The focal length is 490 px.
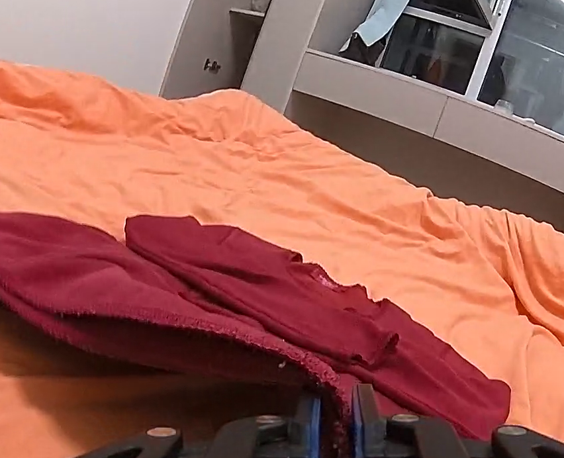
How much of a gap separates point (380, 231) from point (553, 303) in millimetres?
394

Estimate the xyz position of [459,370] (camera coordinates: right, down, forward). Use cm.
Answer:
(20.5, 16.3, 52.4)

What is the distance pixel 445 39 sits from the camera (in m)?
2.58

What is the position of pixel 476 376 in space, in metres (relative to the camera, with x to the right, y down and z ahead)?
(0.224, 0.170, 0.519)

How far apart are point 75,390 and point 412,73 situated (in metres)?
2.79

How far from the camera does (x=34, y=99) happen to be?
935 mm

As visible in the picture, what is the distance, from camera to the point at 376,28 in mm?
2233

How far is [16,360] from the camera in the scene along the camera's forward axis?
23.8 cm

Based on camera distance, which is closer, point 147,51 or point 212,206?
point 212,206

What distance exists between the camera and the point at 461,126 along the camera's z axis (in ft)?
6.09

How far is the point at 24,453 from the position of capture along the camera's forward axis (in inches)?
7.32

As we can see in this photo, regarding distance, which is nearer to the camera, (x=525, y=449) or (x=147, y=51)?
(x=525, y=449)

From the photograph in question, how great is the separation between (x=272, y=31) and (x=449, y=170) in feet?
3.49

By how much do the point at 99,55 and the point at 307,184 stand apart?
1285 millimetres

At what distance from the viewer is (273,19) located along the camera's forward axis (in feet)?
7.31

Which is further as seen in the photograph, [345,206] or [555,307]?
[345,206]

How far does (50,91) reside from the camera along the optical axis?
3.185 ft

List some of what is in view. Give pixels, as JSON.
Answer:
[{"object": "shirt", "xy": [171, 298]}]
